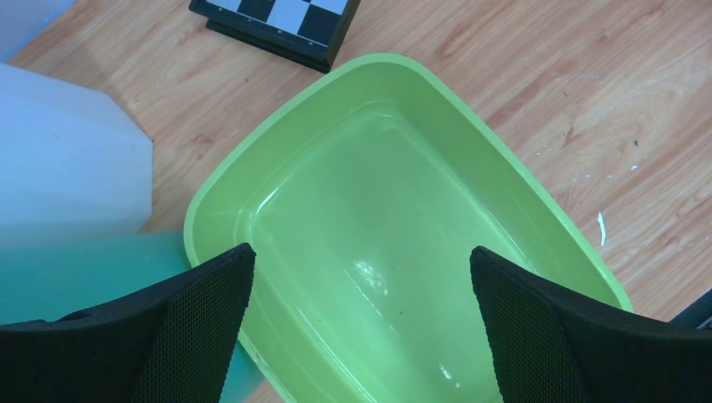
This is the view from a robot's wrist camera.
<question>What left-right shift would put the TCP in line with the green container at (374, 182) (m)?</question>
<answer>right: 0.011 meters</answer>
<question>What distance along the pointing axis separates the jaws from the green container at (374, 182) (m)?</question>
<answer>around 0.189 meters</answer>
